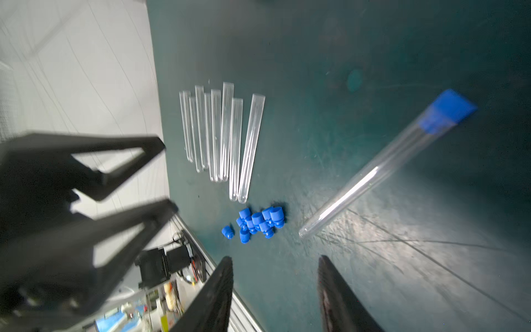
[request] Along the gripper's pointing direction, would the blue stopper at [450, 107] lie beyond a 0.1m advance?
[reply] no
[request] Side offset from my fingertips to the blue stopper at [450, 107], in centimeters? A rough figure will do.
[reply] My estimate is 10cm to the right.
